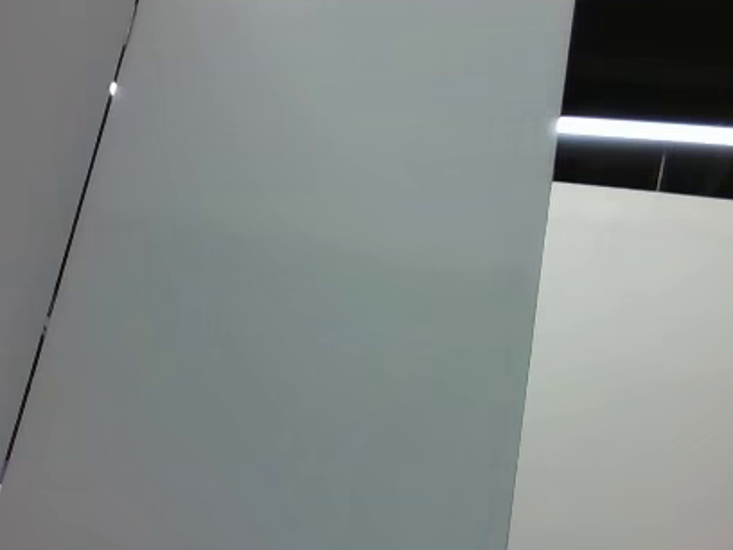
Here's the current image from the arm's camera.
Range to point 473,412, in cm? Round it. 86 centimeters from the camera.
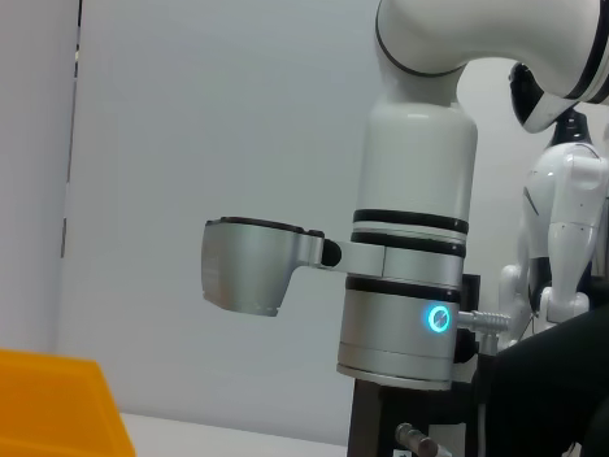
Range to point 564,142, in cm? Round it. 208 centimeters from the camera.
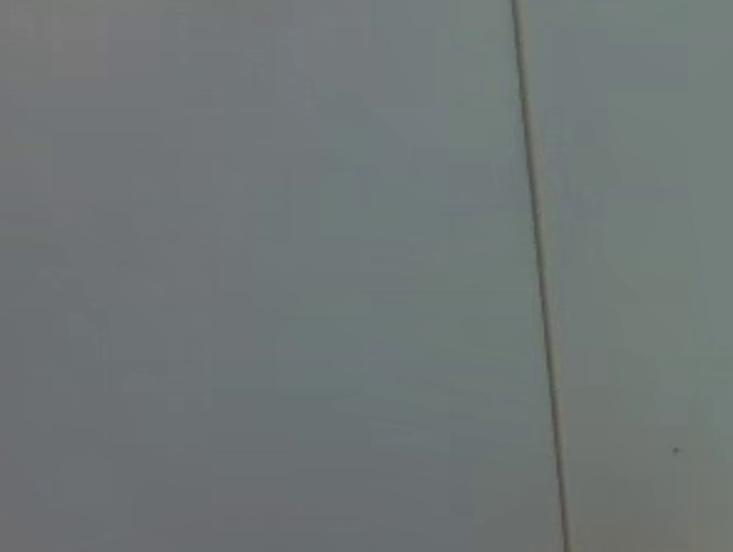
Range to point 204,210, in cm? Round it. 45 centimeters from the camera.
